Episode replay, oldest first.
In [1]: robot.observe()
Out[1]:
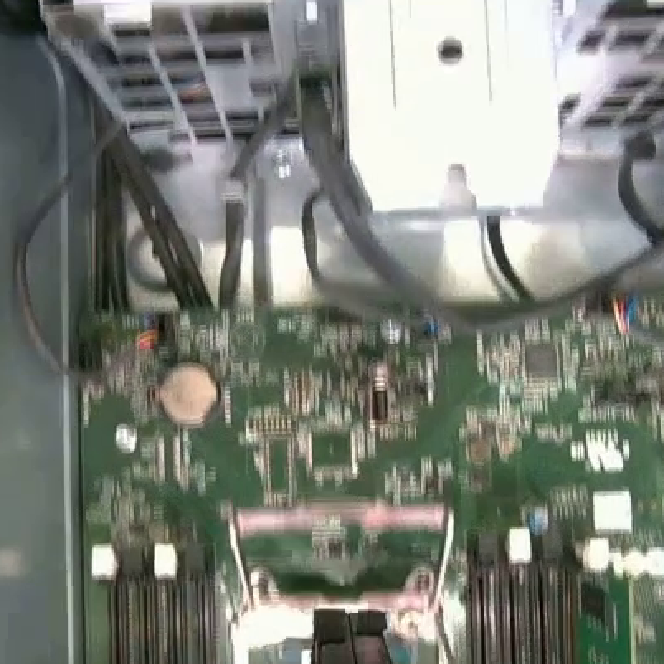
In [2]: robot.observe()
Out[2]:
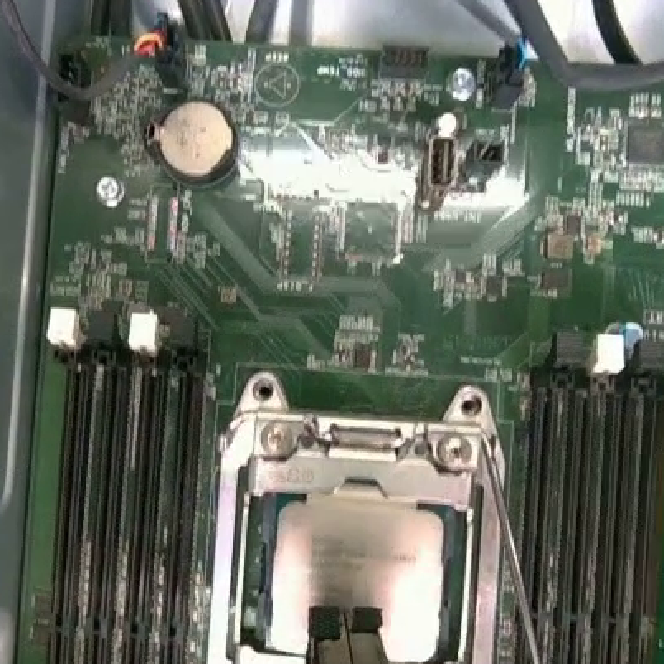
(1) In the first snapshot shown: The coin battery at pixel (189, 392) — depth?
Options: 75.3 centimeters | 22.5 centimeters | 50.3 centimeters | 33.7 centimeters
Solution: 22.5 centimeters
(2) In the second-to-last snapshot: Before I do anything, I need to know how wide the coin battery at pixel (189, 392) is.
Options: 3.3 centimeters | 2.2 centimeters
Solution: 2.2 centimeters
